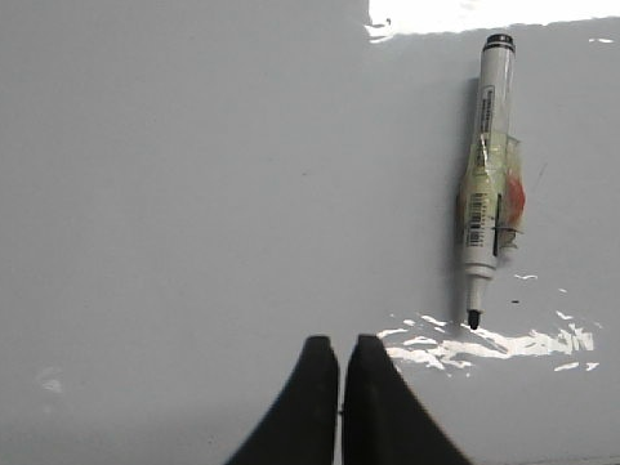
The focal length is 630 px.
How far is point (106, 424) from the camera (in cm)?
26.8
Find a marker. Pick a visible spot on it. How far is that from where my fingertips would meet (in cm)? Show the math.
Where the fingertips would meet: at (340, 381), depth ≈ 11.6 cm
Marker: at (484, 184), depth ≈ 27.2 cm
Forward = object depth - fingertip depth = 27.2 - 11.6 = 15.6 cm
Right of the fingertips ≈ 6.1 cm
Down from the fingertips ≈ -4.0 cm
Distance = √(forward² + right² + down²) = √(15.6² + 6.1² + (-4.0)²) = 17.2 cm
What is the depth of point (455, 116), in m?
0.310
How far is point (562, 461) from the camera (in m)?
0.272
